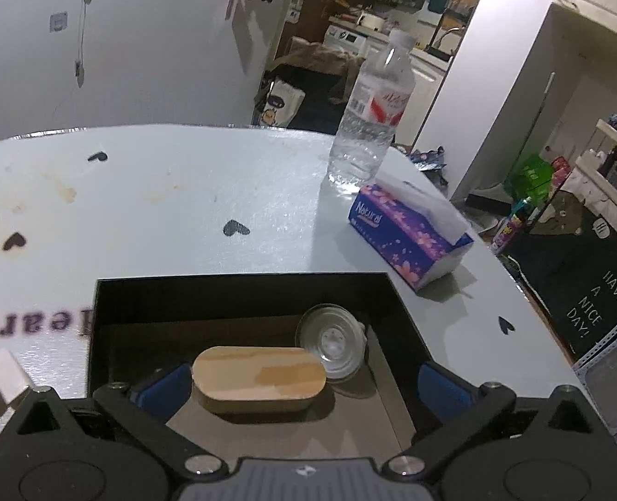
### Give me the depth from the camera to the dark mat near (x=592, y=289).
By my estimate, the dark mat near (x=592, y=289) is 101.5 centimeters from the camera.

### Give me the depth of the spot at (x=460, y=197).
By my estimate, the spot at (x=460, y=197) is 164.0 centimeters from the camera.

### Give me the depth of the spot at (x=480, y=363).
By my estimate, the spot at (x=480, y=363) is 29.3 centimeters from the camera.

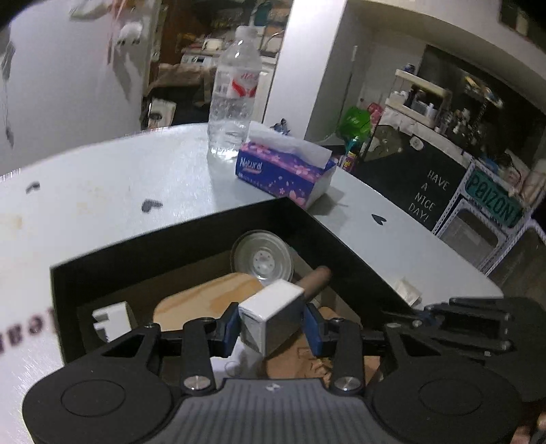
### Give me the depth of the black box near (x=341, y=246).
By my estimate, the black box near (x=341, y=246) is 18.6 centimeters from the camera.

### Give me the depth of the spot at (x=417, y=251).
By my estimate, the spot at (x=417, y=251) is 32.8 centimeters from the camera.

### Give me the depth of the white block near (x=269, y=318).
By my estimate, the white block near (x=269, y=318) is 11.8 centimeters from the camera.

